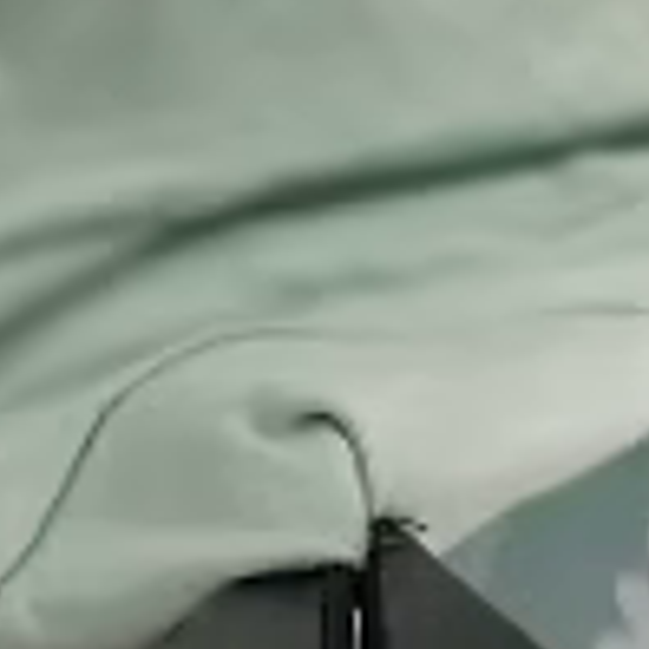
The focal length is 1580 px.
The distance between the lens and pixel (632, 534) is 46.6 cm.
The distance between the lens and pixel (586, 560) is 45.5 cm.
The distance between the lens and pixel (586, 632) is 45.8 cm.
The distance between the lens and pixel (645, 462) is 46.9 cm.
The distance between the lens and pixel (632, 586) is 46.8 cm.
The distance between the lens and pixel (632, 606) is 46.9 cm.
